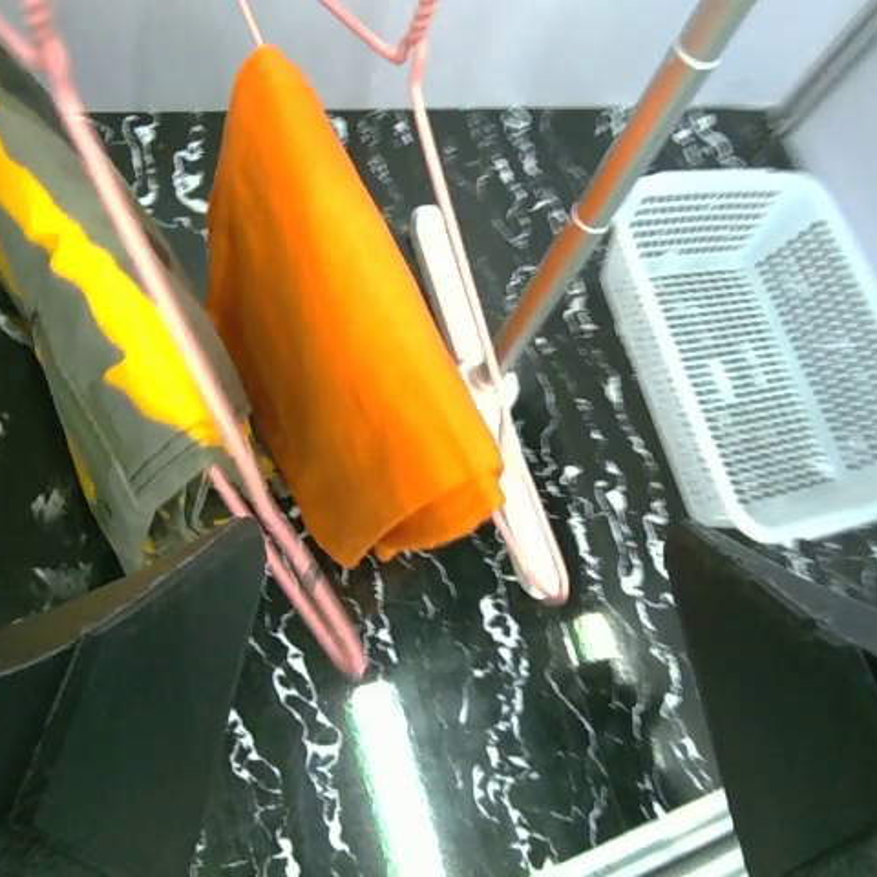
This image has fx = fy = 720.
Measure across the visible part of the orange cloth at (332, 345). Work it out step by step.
Physical span ≈ 26.7 cm
Opposite edges: (225, 124), (429, 546)
Span in the image = √((429 − 225)² + (546 − 124)²) = 469 px
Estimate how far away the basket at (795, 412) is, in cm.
66.4
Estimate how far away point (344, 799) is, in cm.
49.5
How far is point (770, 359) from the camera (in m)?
0.752
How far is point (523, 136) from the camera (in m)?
0.768
